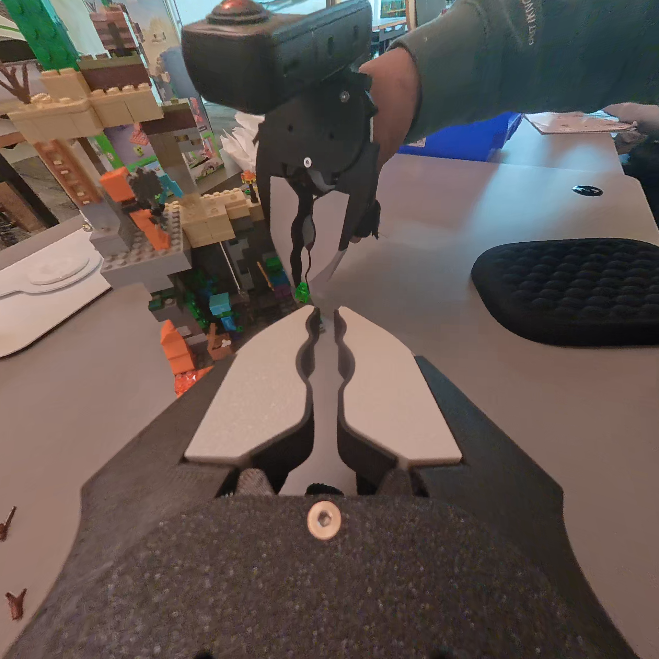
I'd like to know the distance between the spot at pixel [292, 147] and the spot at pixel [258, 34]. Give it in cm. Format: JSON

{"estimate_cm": 9.3}

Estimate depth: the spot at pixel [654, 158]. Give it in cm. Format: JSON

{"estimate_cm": 54.3}

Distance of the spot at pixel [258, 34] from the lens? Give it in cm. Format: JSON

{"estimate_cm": 9.8}

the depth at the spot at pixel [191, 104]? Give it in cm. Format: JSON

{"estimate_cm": 47.1}

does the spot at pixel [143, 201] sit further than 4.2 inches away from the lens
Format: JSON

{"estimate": true}

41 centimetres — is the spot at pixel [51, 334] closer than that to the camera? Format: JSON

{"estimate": true}

